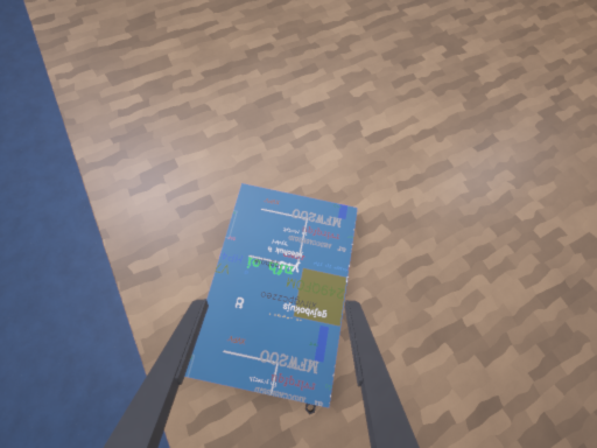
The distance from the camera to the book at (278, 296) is 269 mm.
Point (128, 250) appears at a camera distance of 290 mm.
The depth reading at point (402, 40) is 413 mm.
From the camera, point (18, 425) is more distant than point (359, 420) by 603 mm.
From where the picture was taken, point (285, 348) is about 255 mm away.
